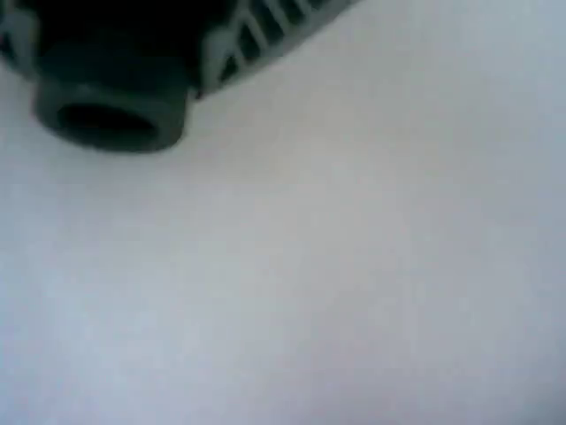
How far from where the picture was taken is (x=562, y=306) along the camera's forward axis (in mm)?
120

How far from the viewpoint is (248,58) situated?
84mm

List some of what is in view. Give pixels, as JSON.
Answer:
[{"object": "dark sleeve", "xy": [110, 119]}]
